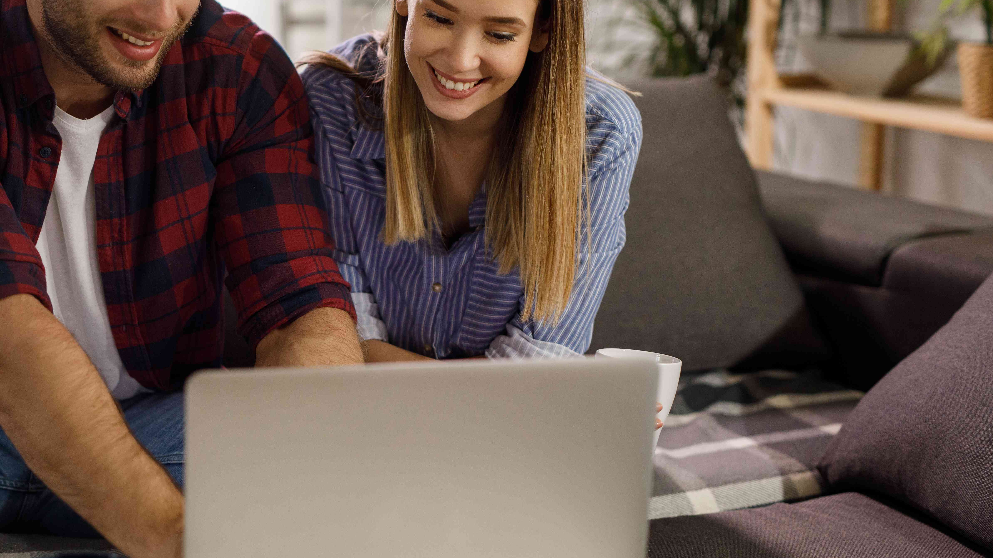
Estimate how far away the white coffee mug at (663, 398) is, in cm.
124.0
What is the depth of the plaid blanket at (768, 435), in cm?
162.4
